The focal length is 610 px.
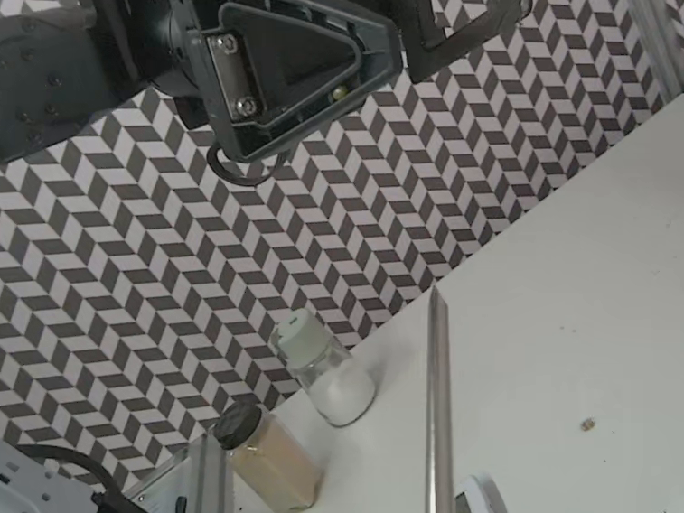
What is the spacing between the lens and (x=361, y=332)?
32.40 inches

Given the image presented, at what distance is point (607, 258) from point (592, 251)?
25 mm

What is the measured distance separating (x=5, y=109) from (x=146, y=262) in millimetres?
459

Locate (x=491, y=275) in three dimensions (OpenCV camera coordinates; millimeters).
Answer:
(183, 20, 695)

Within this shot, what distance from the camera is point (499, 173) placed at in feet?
2.563

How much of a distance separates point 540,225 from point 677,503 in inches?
15.61

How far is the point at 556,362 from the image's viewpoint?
515 mm

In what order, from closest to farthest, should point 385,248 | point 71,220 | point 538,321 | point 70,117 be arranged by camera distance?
1. point 70,117
2. point 538,321
3. point 71,220
4. point 385,248

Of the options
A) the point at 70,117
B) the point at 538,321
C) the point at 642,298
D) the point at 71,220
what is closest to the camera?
the point at 70,117

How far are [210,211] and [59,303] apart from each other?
0.646 ft

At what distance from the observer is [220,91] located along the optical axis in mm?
213

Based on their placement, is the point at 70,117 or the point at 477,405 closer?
the point at 70,117

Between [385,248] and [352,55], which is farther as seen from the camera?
[385,248]

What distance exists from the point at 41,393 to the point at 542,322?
1.947 feet

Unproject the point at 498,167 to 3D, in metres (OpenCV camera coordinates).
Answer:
(0.216, -0.111, 0.779)

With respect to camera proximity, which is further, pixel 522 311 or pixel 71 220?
pixel 71 220

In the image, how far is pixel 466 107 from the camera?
0.749m

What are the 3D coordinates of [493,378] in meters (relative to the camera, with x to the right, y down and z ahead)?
(0.145, 0.106, 0.551)

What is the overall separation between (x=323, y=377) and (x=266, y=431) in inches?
3.32

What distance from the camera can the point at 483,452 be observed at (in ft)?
1.608

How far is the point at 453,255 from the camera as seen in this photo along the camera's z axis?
806 millimetres

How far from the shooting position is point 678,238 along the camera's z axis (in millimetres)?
536

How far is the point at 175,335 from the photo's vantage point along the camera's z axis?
786 mm
